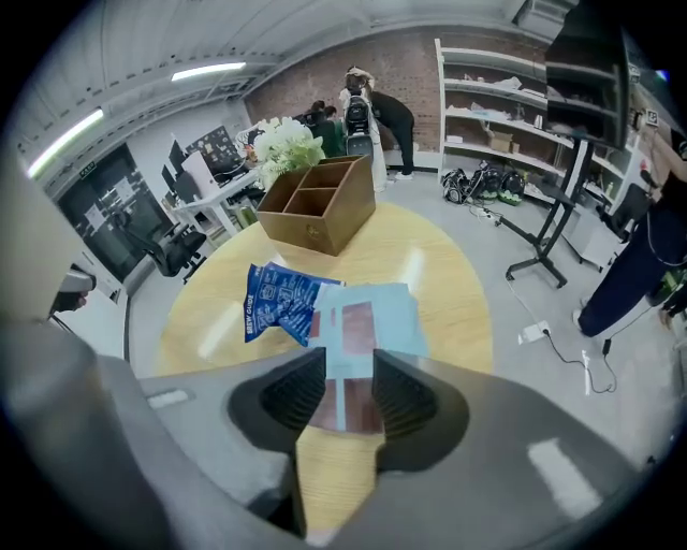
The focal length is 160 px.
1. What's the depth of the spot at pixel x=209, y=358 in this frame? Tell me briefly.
17.4 centimeters or so.
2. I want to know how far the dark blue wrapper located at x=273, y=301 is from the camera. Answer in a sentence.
I'd estimate 16.8 centimeters.
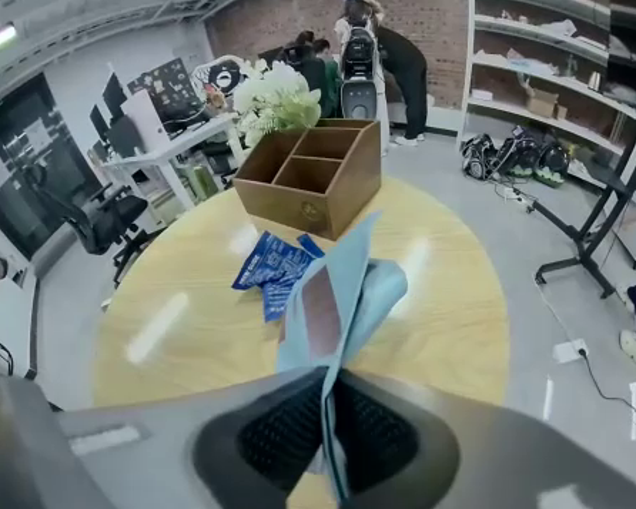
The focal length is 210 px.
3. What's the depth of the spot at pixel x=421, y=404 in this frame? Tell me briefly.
6.2 centimeters or so.
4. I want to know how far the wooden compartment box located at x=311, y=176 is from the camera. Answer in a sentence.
I'd estimate 30.4 centimeters.
